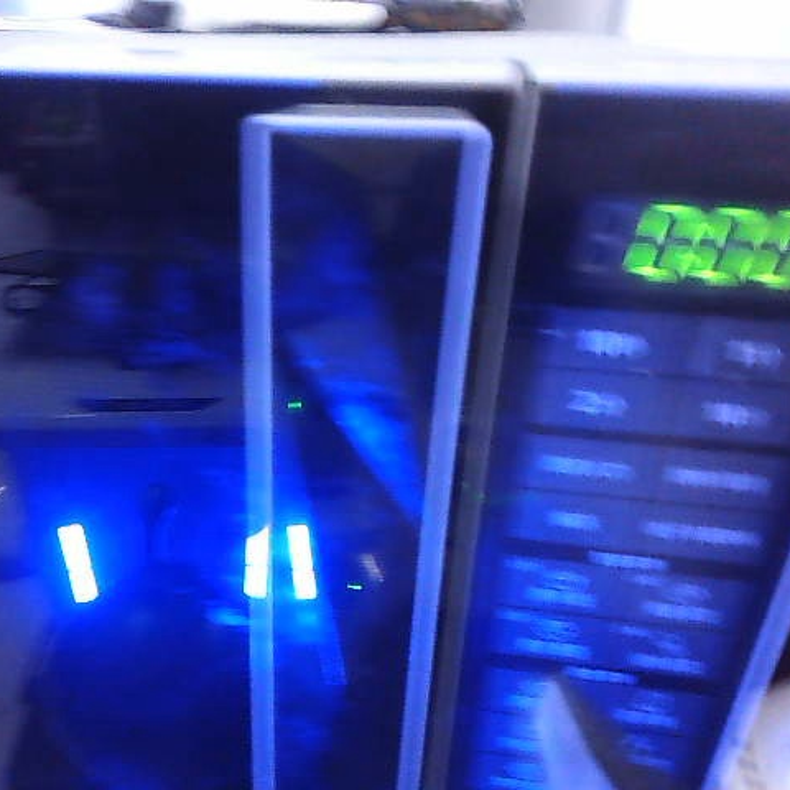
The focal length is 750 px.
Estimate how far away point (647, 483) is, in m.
0.17
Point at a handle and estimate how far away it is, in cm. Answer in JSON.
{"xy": [436, 448], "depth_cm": 14.1}
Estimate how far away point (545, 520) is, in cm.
18.1
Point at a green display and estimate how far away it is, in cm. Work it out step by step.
Location: (718, 247)
Endpoints: (725, 286), (729, 204)
Span in the image = sqrt((729 - 725)**2 + (286 - 204)**2) = 82 px
Real span ~ 1.6 cm
Depth = focal length * real span / span in the image = 750 * 1.6 / 82 = 14.6 cm
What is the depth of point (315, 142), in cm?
11.9
